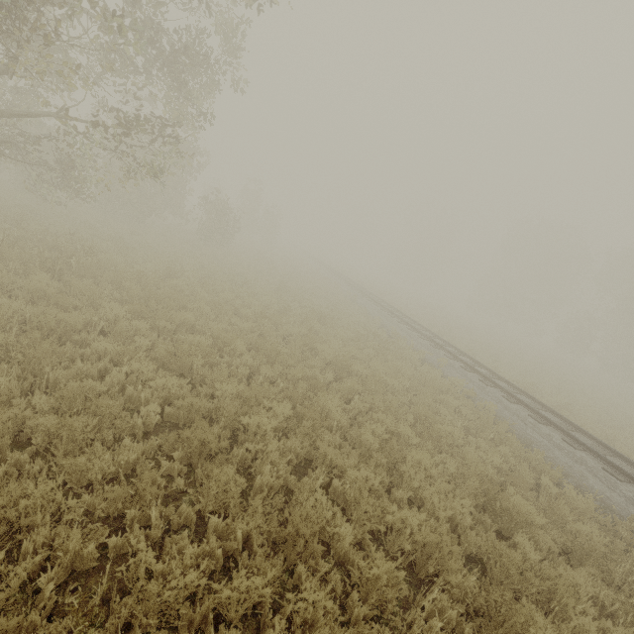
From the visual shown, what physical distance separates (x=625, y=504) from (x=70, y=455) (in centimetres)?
1149

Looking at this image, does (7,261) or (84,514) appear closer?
(84,514)

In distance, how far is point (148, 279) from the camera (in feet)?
37.4

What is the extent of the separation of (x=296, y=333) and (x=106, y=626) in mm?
9174

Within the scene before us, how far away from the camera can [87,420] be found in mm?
4258

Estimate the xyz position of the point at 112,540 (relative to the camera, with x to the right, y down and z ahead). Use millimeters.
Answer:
(-2116, 2311, 3279)

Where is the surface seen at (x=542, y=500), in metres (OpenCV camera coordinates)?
(4.97, 4.06, 7.00)

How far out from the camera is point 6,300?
21.2 feet

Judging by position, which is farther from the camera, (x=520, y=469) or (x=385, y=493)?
(x=520, y=469)

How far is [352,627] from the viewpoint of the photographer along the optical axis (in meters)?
3.54

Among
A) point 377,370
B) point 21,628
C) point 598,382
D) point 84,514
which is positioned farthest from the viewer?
point 598,382

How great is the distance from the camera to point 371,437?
636 centimetres

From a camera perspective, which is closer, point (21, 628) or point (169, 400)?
point (21, 628)

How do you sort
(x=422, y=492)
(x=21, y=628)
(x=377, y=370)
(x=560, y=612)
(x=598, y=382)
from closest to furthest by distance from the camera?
1. (x=21, y=628)
2. (x=560, y=612)
3. (x=422, y=492)
4. (x=377, y=370)
5. (x=598, y=382)

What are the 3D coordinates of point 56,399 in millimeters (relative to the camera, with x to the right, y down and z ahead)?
(-3765, 1198, 4590)

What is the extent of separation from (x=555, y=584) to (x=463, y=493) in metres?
1.65

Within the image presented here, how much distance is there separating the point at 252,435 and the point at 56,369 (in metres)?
3.39

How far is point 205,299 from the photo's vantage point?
36.3ft

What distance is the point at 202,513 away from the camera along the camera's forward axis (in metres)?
4.12

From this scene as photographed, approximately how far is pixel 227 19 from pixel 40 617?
48.0 ft

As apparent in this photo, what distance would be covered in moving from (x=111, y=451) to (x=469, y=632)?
500 centimetres
